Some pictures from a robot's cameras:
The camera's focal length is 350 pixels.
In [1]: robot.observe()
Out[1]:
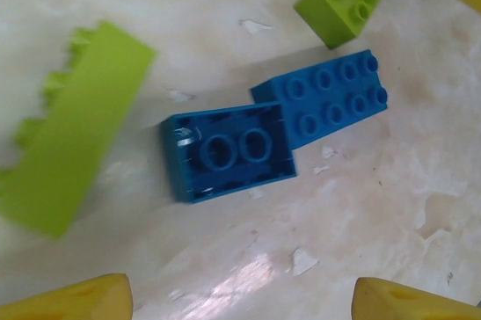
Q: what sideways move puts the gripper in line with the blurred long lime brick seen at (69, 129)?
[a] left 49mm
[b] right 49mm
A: a
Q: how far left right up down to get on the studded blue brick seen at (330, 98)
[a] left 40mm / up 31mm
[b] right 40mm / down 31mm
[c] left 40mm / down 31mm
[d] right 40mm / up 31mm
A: d
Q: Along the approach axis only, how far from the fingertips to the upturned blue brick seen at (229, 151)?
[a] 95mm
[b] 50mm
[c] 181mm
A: b
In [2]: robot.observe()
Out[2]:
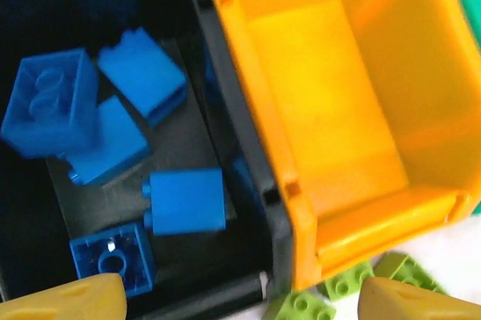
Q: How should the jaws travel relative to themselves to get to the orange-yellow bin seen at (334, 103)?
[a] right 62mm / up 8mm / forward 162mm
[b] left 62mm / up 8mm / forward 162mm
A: a
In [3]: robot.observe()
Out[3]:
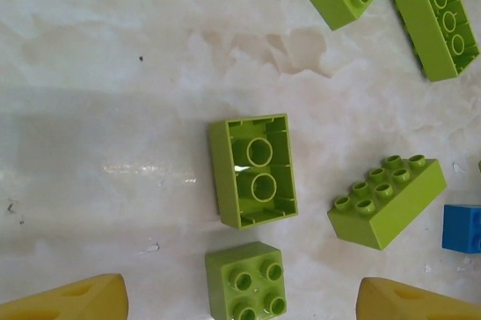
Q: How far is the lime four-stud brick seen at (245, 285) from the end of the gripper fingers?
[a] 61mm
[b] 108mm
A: a
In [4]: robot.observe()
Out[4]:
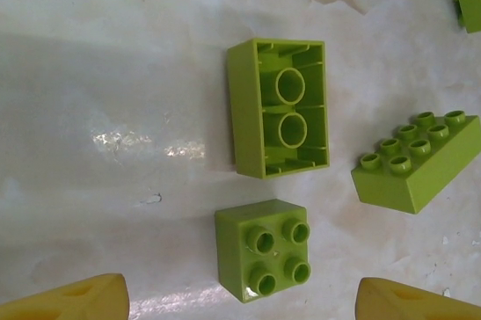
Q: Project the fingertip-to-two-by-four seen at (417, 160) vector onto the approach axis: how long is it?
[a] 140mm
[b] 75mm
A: b
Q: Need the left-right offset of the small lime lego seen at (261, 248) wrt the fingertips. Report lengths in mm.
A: Right 7mm
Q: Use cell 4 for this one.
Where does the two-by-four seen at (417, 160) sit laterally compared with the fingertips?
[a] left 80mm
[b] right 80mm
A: b
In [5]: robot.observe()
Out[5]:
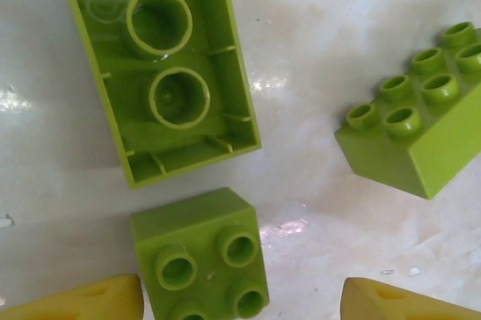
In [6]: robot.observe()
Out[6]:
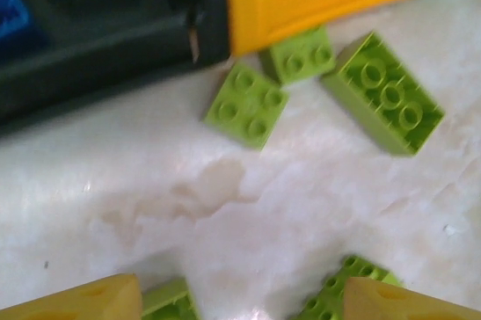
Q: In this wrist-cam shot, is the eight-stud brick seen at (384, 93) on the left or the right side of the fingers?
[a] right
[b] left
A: a
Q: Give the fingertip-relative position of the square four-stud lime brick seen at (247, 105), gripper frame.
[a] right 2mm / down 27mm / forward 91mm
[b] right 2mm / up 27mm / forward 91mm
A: b
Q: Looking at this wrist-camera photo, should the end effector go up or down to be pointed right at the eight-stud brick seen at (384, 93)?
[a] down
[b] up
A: b
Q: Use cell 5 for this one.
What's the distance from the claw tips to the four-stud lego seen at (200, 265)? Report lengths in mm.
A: 16mm
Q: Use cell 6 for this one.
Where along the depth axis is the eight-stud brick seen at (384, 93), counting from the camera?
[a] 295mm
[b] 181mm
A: b
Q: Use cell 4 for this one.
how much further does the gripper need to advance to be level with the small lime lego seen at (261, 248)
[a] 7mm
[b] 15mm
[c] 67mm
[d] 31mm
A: d
